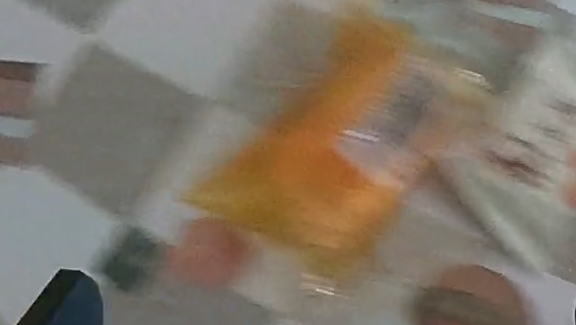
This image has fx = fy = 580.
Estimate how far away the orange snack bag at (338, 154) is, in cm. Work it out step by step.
Real span ~ 8.1 cm
Endpoints: (266, 235), (423, 61)
Apparent span = sqrt((423 - 266)**2 + (235 - 61)**2) = 234 px
Depth = focal length * real span / apparent span = 580 * 8.1 / 234 = 20.1 cm
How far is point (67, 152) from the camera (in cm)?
22.1
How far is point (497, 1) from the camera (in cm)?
26.4
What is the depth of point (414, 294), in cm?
20.9
